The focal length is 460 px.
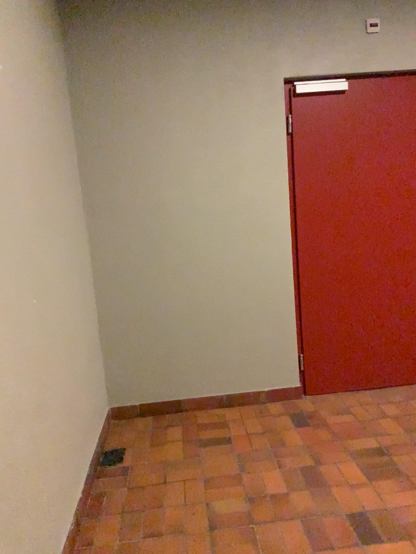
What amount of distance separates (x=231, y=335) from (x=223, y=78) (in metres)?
1.70

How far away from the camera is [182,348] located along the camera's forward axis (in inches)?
125

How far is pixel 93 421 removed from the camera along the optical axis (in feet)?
8.71

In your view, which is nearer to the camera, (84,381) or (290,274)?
(84,381)

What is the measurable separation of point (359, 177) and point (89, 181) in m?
1.81

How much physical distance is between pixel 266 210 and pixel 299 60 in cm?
97

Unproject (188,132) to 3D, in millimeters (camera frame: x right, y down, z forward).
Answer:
(-120, -899, 2975)

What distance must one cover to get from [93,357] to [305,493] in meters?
1.42

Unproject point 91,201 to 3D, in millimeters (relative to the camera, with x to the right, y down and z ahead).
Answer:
(-754, -453, 2988)

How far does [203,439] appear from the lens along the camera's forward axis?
2814 millimetres

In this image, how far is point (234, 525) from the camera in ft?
6.70

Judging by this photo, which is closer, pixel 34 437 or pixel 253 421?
pixel 34 437

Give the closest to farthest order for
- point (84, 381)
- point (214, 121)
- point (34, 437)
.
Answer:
point (34, 437)
point (84, 381)
point (214, 121)

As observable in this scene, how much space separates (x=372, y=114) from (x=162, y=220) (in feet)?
5.15

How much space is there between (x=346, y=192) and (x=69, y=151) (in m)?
1.82

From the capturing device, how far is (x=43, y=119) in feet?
7.07

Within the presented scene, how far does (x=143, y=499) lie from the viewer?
2268 millimetres

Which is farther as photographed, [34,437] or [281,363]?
[281,363]

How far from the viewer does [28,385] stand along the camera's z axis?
1645 mm

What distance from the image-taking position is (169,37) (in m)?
2.88

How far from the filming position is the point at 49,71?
2.36 m

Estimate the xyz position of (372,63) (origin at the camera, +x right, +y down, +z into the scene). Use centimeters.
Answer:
(108, -136, 300)

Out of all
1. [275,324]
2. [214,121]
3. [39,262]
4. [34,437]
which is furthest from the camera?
[275,324]
